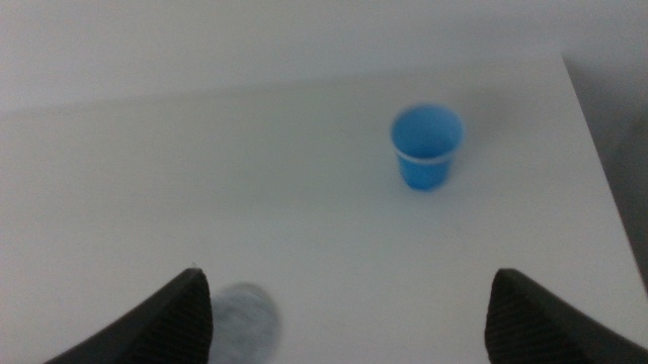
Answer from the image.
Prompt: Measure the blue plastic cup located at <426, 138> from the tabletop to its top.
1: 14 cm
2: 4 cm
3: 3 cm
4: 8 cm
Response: 4

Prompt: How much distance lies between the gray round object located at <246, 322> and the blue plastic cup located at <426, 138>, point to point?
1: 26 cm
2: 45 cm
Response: 1

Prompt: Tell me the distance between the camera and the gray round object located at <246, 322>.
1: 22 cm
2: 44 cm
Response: 2

